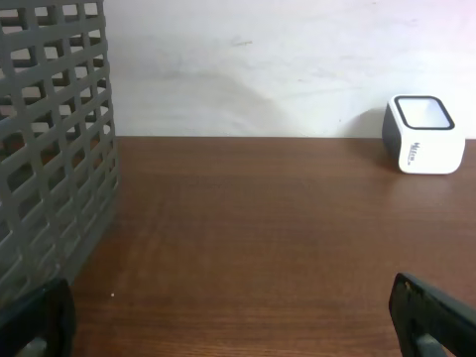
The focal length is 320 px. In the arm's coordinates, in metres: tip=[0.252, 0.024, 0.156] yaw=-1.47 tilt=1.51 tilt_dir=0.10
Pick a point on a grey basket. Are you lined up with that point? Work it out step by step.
Grey basket: pixel (18, 160)
Where the gripper would land, going straight down: below the picture
Error right in the picture ≈ -0.137 m
Error up in the picture ≈ 0.117 m
Picture right, in the arm's axes = (cos(yaw), sin(yaw)) = (cos(-1.47), sin(-1.47)) = (0.101, -0.995)
Picture up, in the arm's axes = (-sin(yaw), cos(yaw)) = (0.995, 0.101)
Move = error right × picture right + error up × picture up = -0.137 × (0.101, -0.995) + 0.117 × (0.995, 0.101) = (0.103, 0.148) m
Target = tip + move = (0.252, 0.024) + (0.103, 0.148) = (0.355, 0.172) m
Distance to move = √(0.103² + 0.148²) = 0.180 m
Lined up (within 0.02 m)? 0.180 ≥ 0.02, so no
